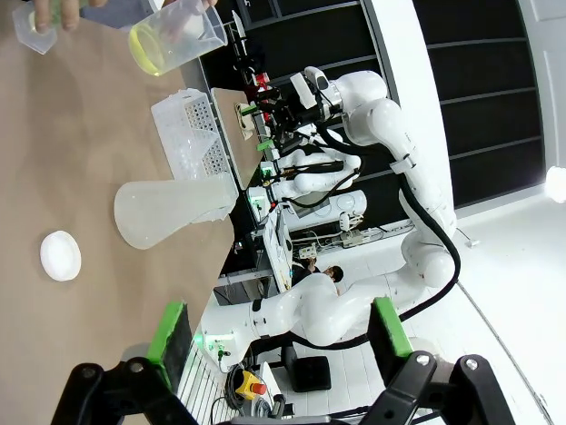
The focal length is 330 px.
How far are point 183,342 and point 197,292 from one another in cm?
53.3

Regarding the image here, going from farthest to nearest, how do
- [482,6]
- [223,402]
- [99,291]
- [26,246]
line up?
[482,6] → [223,402] → [99,291] → [26,246]

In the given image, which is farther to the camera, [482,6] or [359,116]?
[482,6]

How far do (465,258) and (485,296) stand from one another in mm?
869

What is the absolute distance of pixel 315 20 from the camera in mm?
4176

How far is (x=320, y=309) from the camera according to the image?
31.96 inches

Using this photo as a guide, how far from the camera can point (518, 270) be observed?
334.3cm

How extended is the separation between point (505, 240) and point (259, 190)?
12.819 feet

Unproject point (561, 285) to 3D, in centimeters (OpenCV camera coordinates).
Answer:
(325.4, 84.1, 277.3)

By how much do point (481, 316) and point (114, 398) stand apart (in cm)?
376.7

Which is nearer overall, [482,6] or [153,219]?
[153,219]

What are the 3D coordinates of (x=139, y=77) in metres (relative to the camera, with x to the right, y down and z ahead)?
(-0.293, -0.277, 0.591)

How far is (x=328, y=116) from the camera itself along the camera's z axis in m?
0.700

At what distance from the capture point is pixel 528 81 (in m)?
4.019

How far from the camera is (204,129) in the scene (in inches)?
32.35

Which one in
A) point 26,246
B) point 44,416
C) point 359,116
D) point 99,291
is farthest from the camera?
point 359,116

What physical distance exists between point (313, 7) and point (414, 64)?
5.438 ft

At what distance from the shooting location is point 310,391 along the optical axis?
9.321 feet

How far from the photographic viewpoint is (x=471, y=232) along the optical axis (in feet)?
14.772

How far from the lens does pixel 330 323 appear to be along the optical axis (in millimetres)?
785

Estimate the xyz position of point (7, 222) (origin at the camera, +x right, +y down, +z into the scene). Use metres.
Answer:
(-0.259, 0.008, 0.232)

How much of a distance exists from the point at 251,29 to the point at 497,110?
157.52 inches

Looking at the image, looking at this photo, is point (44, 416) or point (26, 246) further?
point (26, 246)
